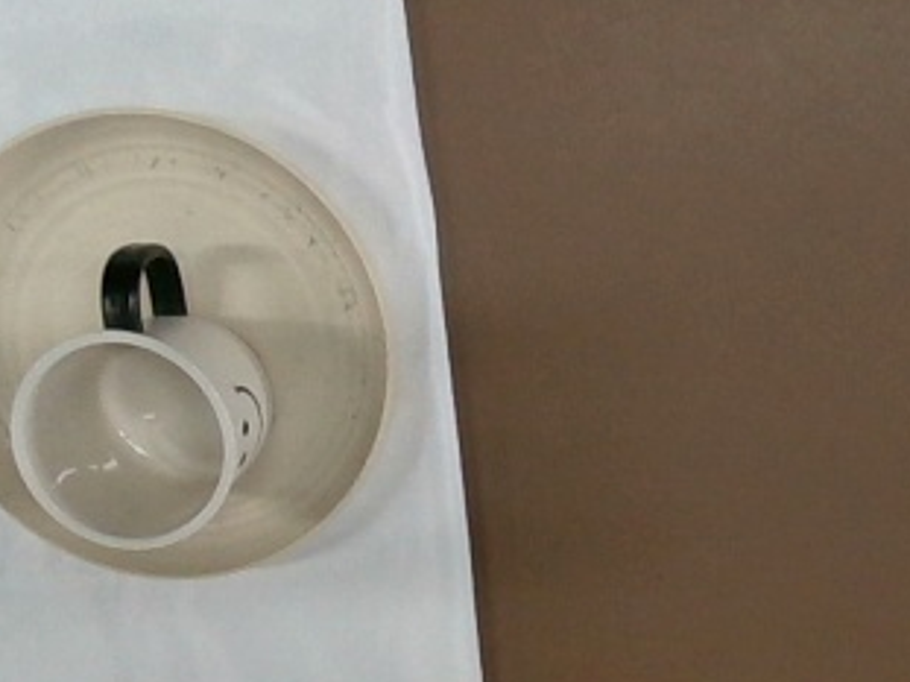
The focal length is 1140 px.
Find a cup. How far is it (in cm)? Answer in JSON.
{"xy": [141, 417], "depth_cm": 56.2}
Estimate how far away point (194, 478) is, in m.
0.569
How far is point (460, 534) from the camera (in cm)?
58.6
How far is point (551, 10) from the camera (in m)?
0.521
